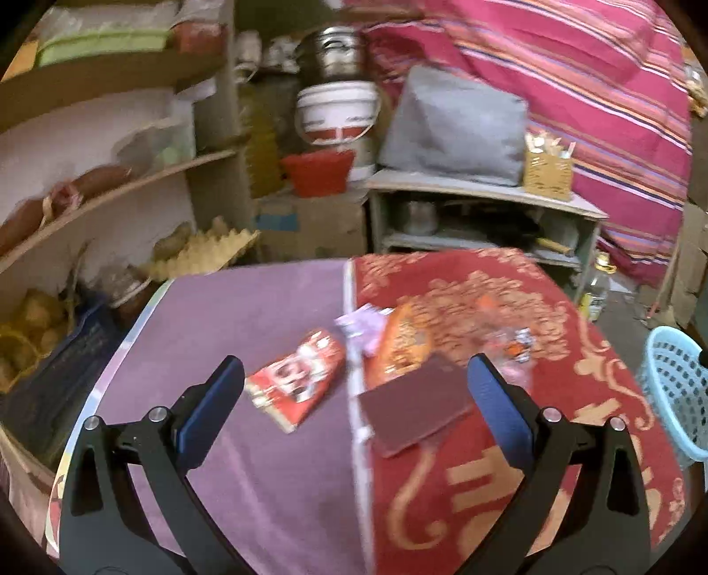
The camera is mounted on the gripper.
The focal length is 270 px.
Input: how far away is pixel column 422, row 118 from the camera in this shot
Output: The camera sees pixel column 422, row 118 at a depth of 724 mm.
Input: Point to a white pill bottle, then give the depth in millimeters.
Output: I can't answer that: there isn't a white pill bottle in the photo.
Input: Pixel column 404, row 421 and pixel column 214, row 350: which of them is farther from the lens?
Output: Of pixel column 404, row 421 and pixel column 214, row 350, the more distant from the viewpoint is pixel column 214, row 350.
Input: What is the distance between pixel column 570, row 204 and the table near column 248, row 319, measured point to point?
Output: The distance separating pixel column 570, row 204 and the table near column 248, row 319 is roughly 855 mm.
